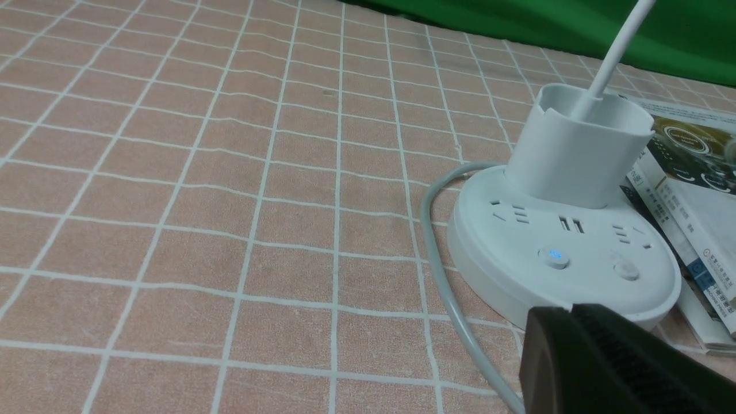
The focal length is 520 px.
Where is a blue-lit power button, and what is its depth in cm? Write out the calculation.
Location: (553, 256)
Opposite edges: (543, 246), (564, 267)
Span in pixels = √((564 - 543)² + (267 - 246)²) = 30 px
Physical span ≈ 1.6 cm
Distance from the camera = focal length × physical span / span in pixels = 520 × 1.6 / 30 = 27.7 cm
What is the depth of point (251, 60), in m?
0.468
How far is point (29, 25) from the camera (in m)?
0.441
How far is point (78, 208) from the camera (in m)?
0.291
